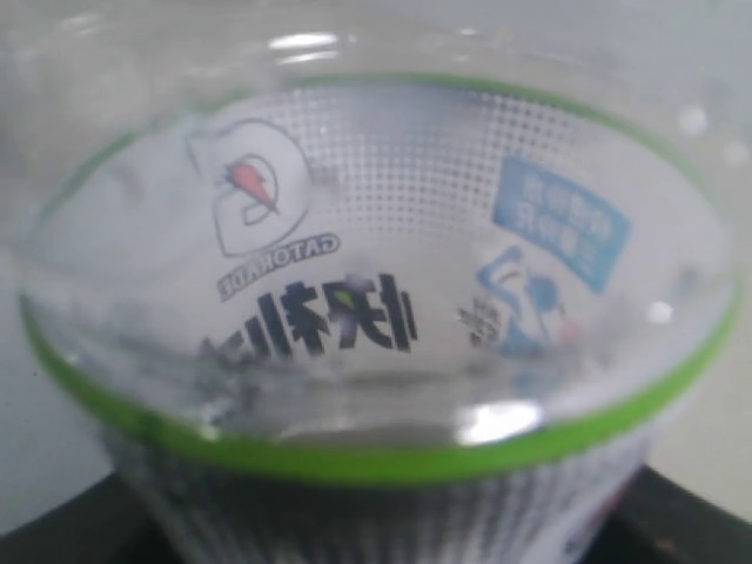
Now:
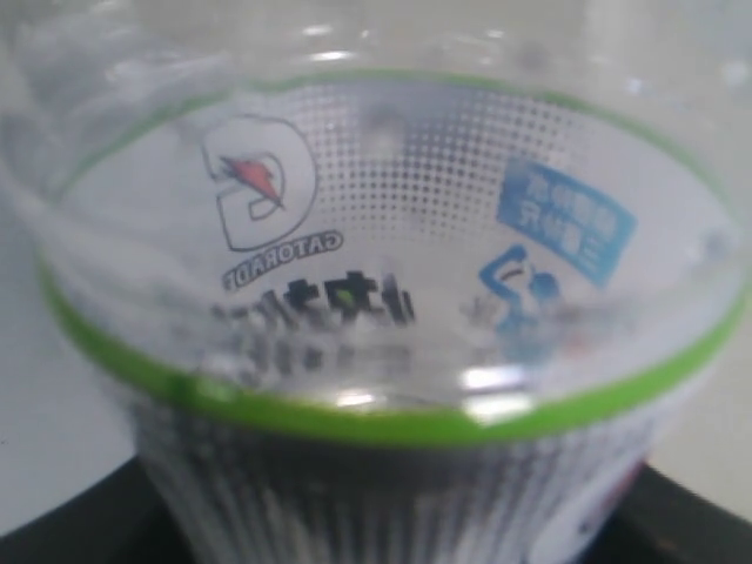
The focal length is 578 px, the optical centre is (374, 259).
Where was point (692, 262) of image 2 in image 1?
[677, 286]
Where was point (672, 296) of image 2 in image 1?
[669, 325]
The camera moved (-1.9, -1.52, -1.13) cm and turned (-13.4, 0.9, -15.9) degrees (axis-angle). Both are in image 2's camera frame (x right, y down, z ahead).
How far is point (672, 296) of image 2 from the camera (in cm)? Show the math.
Same point in image 1: (669, 325)
Lens distortion: small
Corrected for the turn = (669, 325) rotated by (13.4, -0.9, 15.9) degrees = (643, 267)
Shift in x = 643 - 672 = -29 px
Pixels from centre = 643 - 374 = 269 px
Depth = (focal length · move right - pixels from centre · move ahead) / shift = (578 · (-1.9) - 269 · (-1.13)) / (-29) = (-1098.2 - (-303.97)) / (-29) = -794.23 / (-29) = 27.4 cm
